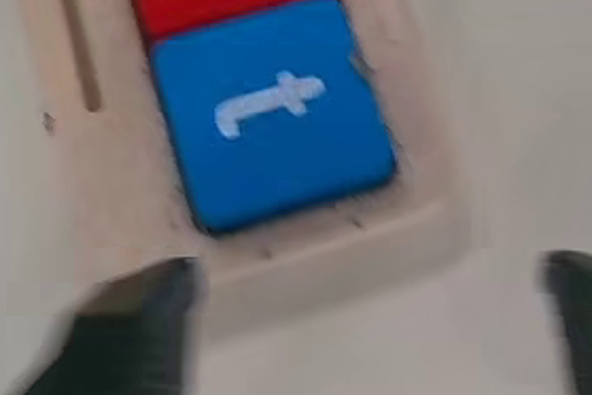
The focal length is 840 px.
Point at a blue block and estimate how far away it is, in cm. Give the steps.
Location: (276, 130)
Edge pixels: (173, 142), (369, 86)
Size in the image = sqrt((369 - 173)^2 + (142 - 86)^2) = 204 px
True size: about 3.0 cm
Depth = focal length * true size / size in the image = 840 * 3.0 / 204 = 12.4 cm
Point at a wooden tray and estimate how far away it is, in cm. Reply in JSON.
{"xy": [325, 255], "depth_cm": 13.8}
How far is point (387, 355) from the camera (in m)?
0.134
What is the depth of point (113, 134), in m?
0.132
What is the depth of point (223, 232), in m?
0.123
